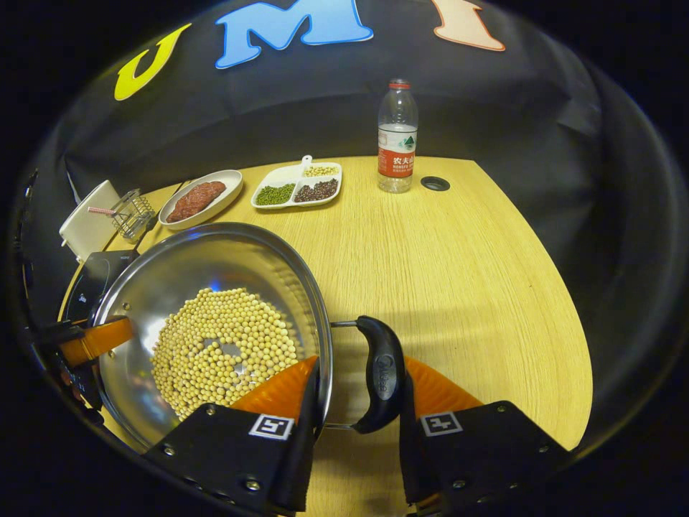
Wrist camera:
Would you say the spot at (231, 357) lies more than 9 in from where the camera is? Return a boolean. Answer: false
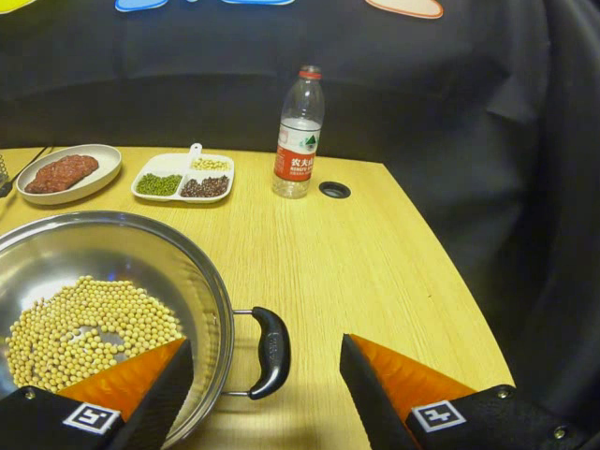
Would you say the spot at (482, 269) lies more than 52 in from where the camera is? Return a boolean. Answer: false
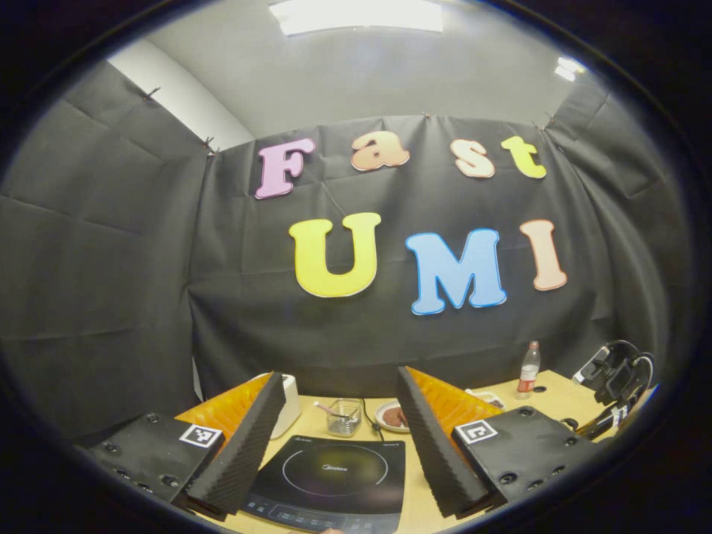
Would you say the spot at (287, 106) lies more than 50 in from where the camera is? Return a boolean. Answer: true
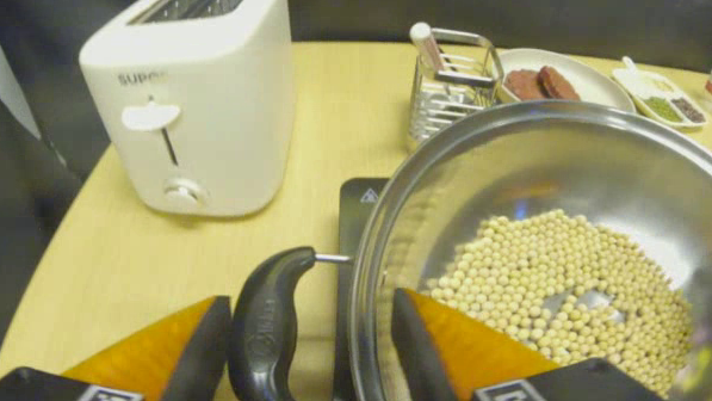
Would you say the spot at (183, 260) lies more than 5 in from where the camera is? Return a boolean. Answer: true
